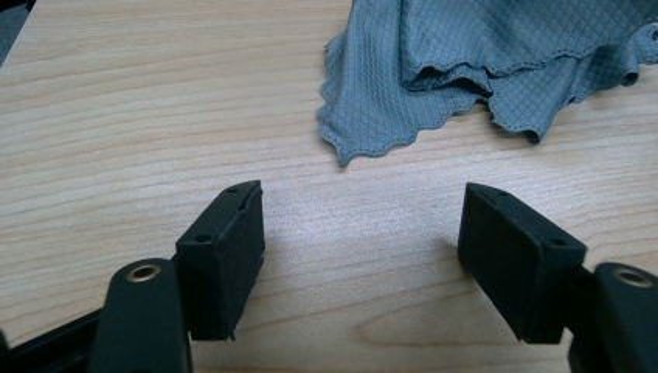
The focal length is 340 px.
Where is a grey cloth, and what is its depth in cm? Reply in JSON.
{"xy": [466, 70], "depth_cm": 13.5}
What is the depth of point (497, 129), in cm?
12.8
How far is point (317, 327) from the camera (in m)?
0.09
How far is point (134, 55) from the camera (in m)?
0.15
